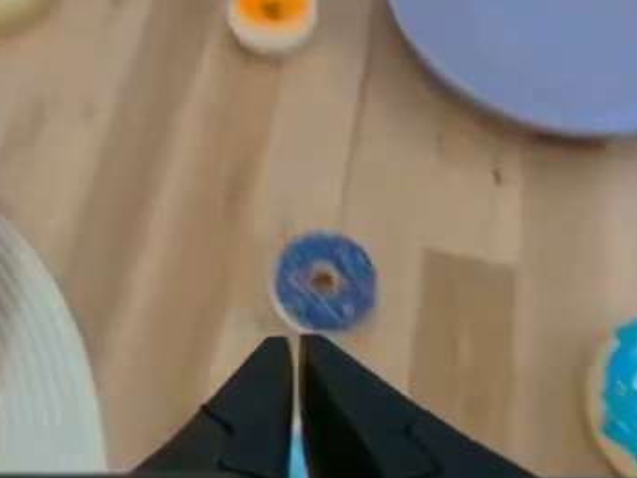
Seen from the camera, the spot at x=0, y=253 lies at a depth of 10 in.
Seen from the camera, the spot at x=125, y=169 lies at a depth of 11 in.
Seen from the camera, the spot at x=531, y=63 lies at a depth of 14 in.
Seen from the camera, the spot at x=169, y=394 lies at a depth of 10 in.
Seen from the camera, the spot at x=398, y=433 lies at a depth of 3 in.
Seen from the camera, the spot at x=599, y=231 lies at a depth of 12 in.
